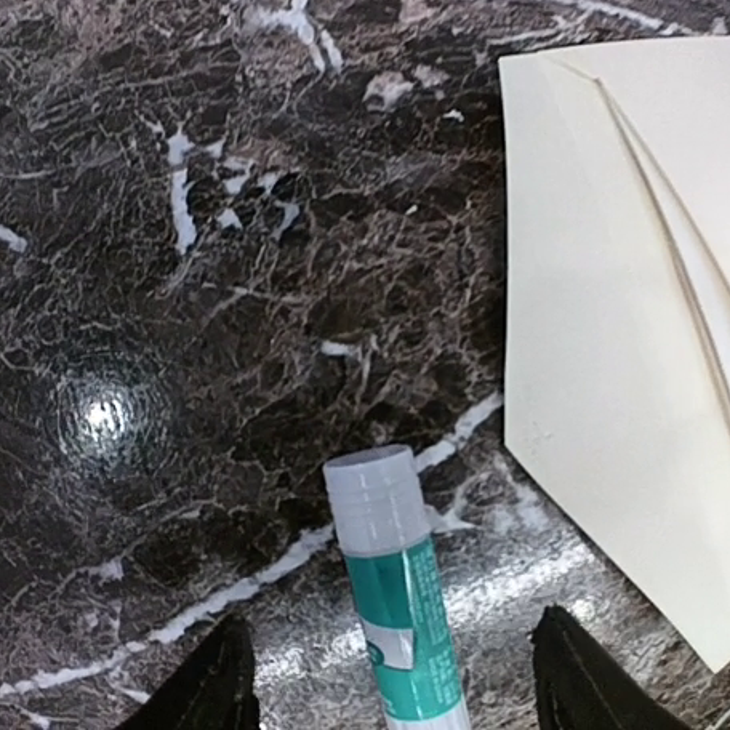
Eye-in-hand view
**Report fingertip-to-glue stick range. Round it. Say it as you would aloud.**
three centimetres

